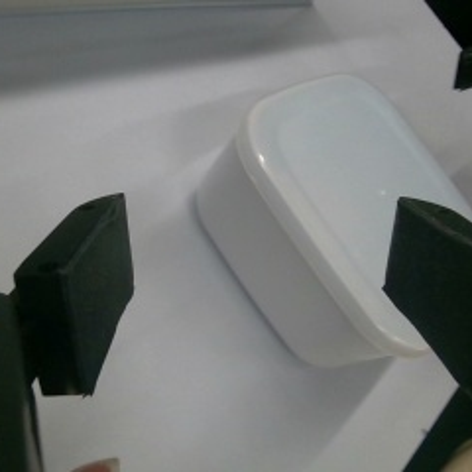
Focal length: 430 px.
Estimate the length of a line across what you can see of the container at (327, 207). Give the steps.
Real size ≈ 12.3 cm
Opposite edges: (251, 298), (434, 157)
Size in the image = √((434 - 251)² + (298 - 157)²) = 231 px
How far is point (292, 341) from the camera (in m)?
0.200
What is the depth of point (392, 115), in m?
0.223
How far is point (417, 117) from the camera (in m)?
0.383
